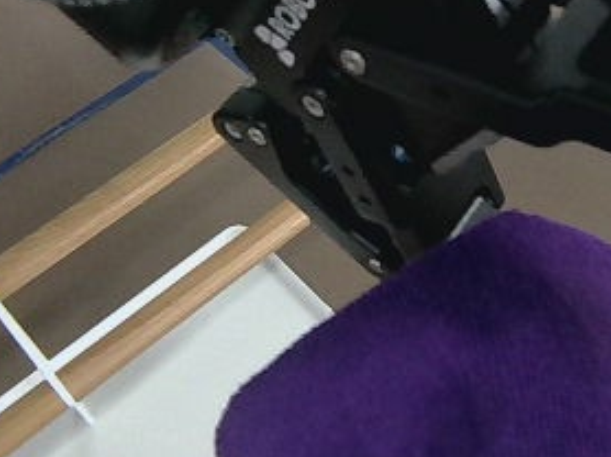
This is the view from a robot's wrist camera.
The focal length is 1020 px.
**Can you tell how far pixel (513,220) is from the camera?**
Approx. 19 cm

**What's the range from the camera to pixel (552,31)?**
Approx. 15 cm

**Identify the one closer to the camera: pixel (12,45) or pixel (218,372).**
Pixel (218,372)

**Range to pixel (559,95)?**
Approx. 15 cm

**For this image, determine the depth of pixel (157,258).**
Approx. 57 cm

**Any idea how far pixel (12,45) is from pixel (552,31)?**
Approx. 59 cm

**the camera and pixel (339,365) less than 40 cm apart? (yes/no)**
Yes

